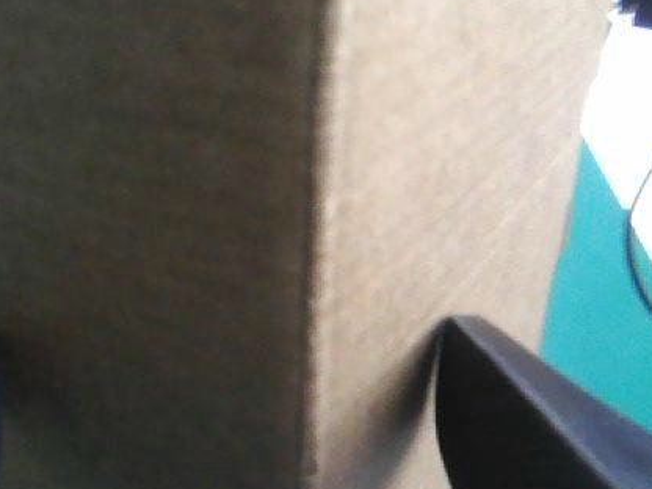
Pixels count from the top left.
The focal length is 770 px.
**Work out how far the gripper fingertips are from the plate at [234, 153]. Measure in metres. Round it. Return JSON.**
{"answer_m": null}

